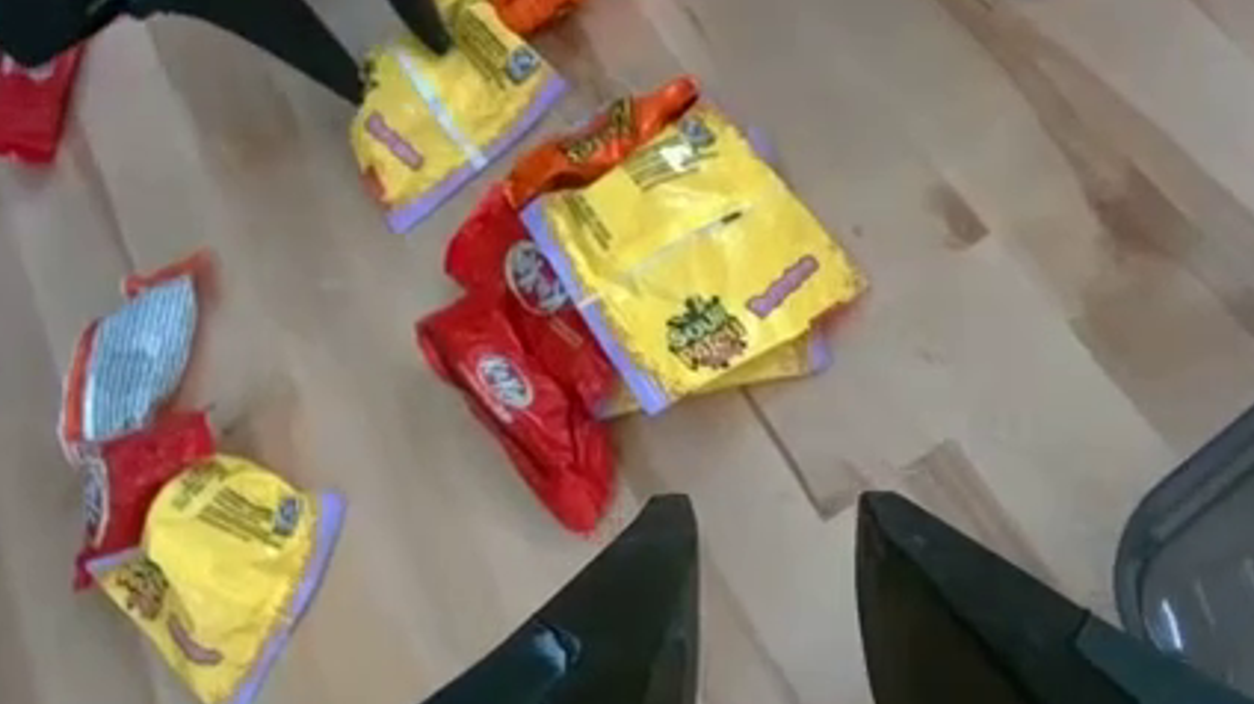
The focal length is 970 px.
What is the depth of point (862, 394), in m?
0.28
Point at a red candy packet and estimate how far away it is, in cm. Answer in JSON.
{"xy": [19, 116], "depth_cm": 39.3}
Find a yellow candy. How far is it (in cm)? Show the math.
Position in the image: (217, 584)
Edges: (163, 657), (268, 472)
Size in the image = sqrt((268 - 163)^2 + (657 - 472)^2) = 213 px
True size ≈ 6.7 cm
Distance from the camera = focal length * true size / size in the image = 970 * 6.7 / 213 = 30.5 cm
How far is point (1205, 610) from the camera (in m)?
0.24
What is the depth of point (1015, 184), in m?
0.28
